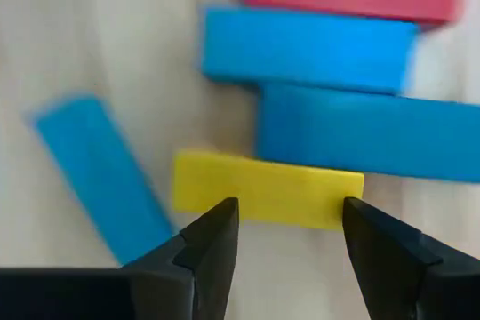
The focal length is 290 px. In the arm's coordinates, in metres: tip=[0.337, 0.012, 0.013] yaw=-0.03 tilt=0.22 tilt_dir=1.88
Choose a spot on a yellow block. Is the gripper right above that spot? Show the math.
Yellow block: pixel (267, 187)
Where the gripper would land: (290, 207)
Offset right in the image ≈ -0.008 m
Offset up in the image ≈ 0.008 m
Image right, in the arm's axes = (cos(yaw), sin(yaw)) = (cos(-0.03), sin(-0.03)) = (1.000, -0.030)
Image up, in the arm's axes = (-sin(yaw), cos(yaw)) = (0.030, 1.000)
Move = offset right × image right + offset up × image up = -0.008 × (1.000, -0.030) + 0.008 × (0.030, 1.000) = (-0.008, 0.008) m
New position = tip + move = (0.337, 0.012) + (-0.008, 0.008) = (0.329, 0.020) m
Length of the move = √((-0.008)² + 0.008²) = 0.011 m
Lined up (within 0.02 m)? 0.011 < 0.02, so yes
